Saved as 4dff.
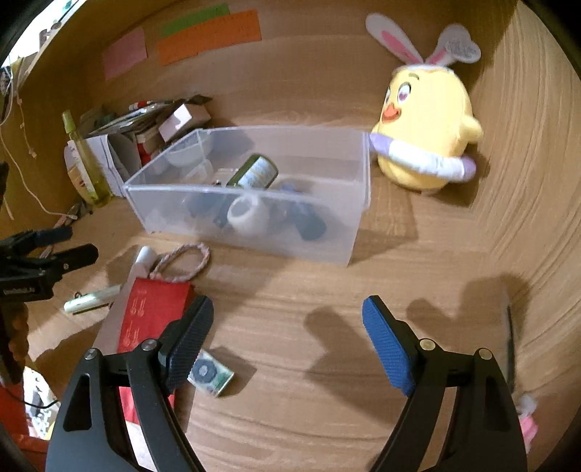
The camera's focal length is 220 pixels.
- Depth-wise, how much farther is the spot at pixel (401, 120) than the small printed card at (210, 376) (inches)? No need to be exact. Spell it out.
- Three inches.
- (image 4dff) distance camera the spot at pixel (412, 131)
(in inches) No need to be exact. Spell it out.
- Eight inches.
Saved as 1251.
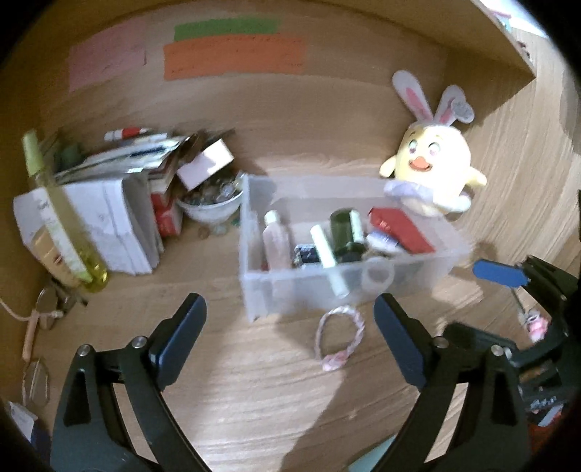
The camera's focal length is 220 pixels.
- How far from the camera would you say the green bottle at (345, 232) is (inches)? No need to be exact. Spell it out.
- Ten inches.
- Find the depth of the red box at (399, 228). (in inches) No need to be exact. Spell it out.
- Eleven inches.
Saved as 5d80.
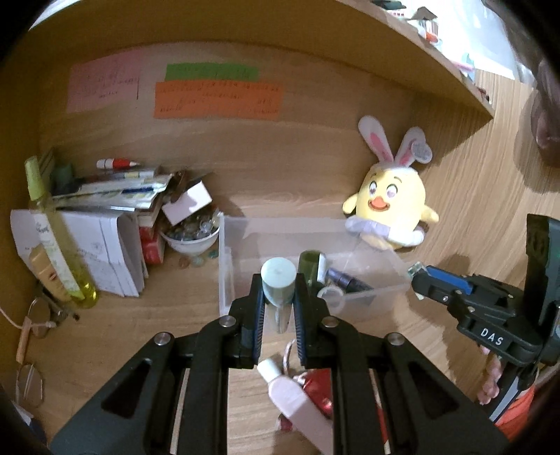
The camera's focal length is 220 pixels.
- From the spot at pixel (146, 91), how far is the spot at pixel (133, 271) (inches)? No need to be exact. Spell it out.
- Eleven inches.
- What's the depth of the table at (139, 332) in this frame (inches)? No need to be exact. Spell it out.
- Eight inches.
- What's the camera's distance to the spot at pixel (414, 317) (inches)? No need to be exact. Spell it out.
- Eleven inches.
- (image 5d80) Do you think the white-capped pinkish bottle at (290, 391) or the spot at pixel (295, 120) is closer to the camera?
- The white-capped pinkish bottle at (290, 391).
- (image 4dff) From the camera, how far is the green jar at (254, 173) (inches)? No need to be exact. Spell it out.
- Nine inches.
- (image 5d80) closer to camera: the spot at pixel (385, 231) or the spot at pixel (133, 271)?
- The spot at pixel (133, 271).
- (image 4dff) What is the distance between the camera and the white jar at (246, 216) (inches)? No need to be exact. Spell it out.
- Seven inches.
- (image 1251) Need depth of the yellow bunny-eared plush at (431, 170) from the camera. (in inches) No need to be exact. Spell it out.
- Twelve inches.
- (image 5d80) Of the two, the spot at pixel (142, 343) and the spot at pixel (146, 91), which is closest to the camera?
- The spot at pixel (142, 343).
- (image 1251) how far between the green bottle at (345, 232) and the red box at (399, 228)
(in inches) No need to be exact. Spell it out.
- Four inches.
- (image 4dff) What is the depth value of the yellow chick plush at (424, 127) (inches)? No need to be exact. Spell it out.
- Seven inches.
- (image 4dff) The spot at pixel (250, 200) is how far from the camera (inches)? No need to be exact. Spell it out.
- Seven inches.
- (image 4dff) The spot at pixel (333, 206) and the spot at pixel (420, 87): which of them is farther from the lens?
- The spot at pixel (420, 87).
